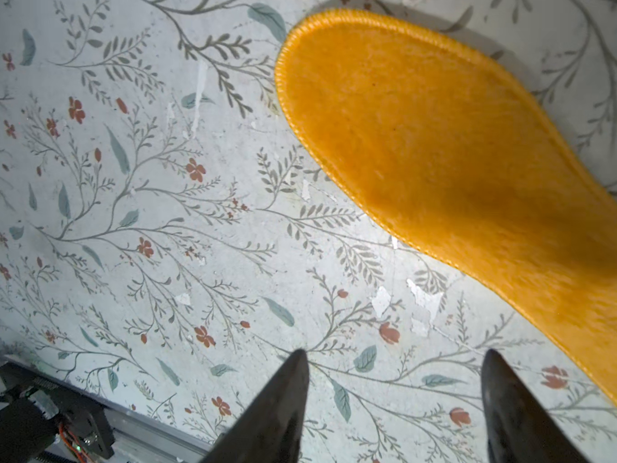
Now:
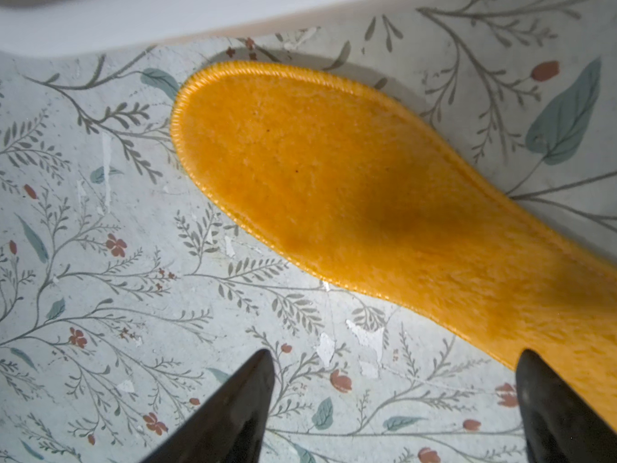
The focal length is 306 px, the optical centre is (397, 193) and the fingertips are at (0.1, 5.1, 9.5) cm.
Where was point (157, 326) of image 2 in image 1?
[222, 250]
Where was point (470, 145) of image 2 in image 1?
[576, 133]
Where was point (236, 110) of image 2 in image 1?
[345, 59]
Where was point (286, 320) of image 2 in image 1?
[348, 268]
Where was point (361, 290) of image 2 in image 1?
[432, 253]
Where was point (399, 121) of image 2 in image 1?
[512, 97]
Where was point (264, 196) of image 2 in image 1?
[356, 148]
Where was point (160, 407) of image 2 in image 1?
[212, 323]
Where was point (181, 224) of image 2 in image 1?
[263, 160]
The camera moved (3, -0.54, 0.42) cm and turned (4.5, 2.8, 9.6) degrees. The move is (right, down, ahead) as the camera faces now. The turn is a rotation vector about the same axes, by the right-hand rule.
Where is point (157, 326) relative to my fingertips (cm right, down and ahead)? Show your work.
Same point in image 1: (222, 250)
Lens distortion: small
With the camera's turn undone = (222, 250) rotated by (-4.5, -2.8, -9.6) degrees = (212, 309)
Disparity in x = 212 - 157 = 55 px
Pixels from centre = 212 - 397 = -185 px
Depth = (focal length * move right - pixels from centre * move ahead) / disparity = (306 * 3 - (-185) * 0.42) / 55 = (918 - (-77.7)) / 55 = 995.7 / 55 = 18.1 cm
Right of the camera: about -14.2 cm
Down from the camera: about 7.3 cm
Offset = (right, down, depth) - fingertips = (-14.2, 7.3, 18.1) - (0.1, 5.1, 9.5) = (-14.3, 2.2, 8.6) cm
Between the fingers? no
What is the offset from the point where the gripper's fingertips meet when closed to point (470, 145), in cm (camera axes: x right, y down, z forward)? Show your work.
Same point in image 1: (576, 133)
Lens distortion: small
With the camera's turn undone = (576, 133) rotated by (-4.5, -2.8, -9.6) degrees = (544, 132)
Disparity in x = 544 - 470 = 74 px
Pixels from centre = 544 - 397 = 147 px
Depth = (focal length * move right - pixels from centre * move ahead) / disparity = (306 * 3 - 147 * 0.42) / 74 = (918 - 61.74) / 74 = 856.26 / 74 = 11.6 cm
Right of the camera = (x - centre x) * depth / focal length = (470 - 397) * 11.6 / 306 = 2.8 cm
Down from the camera = (y - centre y) * depth / focal length = (145 - 193) * 11.6 / 306 = -1.8 cm
Offset = (right, down, depth) - fingertips = (2.8, -1.8, 11.6) - (0.1, 5.1, 9.5) = (2.7, -6.9, 2.1) cm
Between the fingers? no
